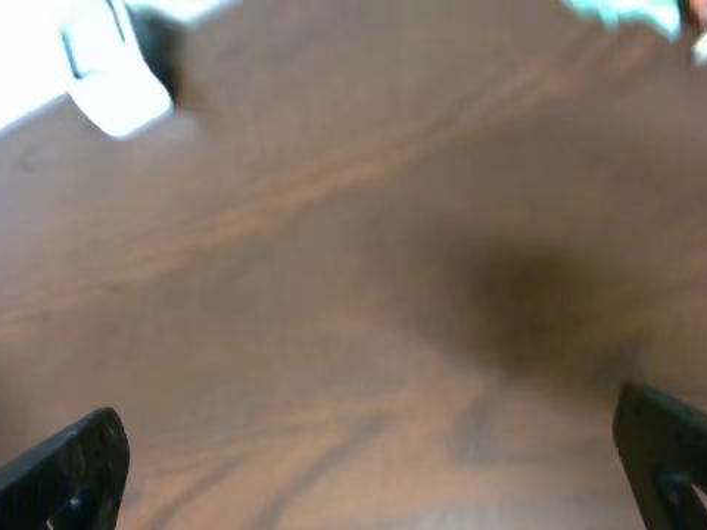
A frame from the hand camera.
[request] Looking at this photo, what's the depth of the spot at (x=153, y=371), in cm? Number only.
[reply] 38.2
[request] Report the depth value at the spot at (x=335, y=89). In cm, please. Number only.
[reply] 44.3
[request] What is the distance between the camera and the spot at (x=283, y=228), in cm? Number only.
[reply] 39.5
